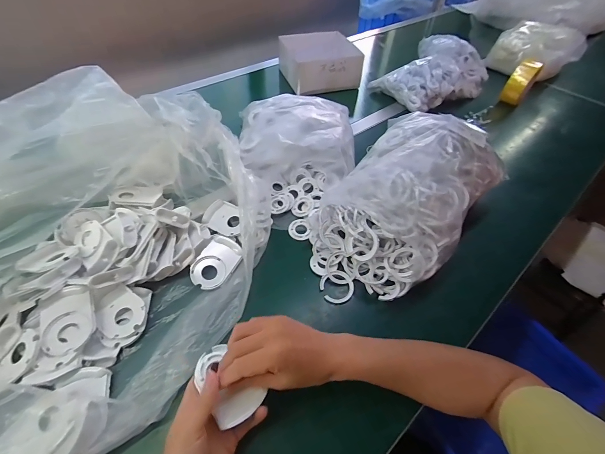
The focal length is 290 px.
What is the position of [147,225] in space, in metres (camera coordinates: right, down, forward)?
(-0.238, -0.003, 0.442)

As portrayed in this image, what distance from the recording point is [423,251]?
430 millimetres

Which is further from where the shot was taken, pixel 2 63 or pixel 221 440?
pixel 2 63

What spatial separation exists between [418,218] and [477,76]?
2.239ft

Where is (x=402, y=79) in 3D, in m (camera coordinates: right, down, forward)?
(0.279, -0.410, 0.803)

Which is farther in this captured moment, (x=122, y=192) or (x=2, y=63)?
(x=2, y=63)

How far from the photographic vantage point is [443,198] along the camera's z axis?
16.77 inches

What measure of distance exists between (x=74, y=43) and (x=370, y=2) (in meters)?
1.73

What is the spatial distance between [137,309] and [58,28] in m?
2.05

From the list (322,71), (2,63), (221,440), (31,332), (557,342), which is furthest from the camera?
(2,63)

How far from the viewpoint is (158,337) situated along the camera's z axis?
15.42 inches

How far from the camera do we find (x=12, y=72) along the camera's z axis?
121.5cm

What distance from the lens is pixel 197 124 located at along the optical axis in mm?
465

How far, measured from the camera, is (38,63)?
4.350 feet

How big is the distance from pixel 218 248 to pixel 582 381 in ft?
2.61

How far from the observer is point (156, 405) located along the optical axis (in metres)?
0.33

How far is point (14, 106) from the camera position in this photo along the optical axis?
1.436ft

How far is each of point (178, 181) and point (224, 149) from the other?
99mm

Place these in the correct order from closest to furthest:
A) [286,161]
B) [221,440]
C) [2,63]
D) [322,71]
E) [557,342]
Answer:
[221,440], [286,161], [557,342], [322,71], [2,63]

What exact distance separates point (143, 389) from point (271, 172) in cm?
40.7

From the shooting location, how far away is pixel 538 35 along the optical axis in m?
0.88

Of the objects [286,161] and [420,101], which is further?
[420,101]

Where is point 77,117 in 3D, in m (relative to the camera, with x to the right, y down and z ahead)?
(-0.365, -0.178, 0.468)
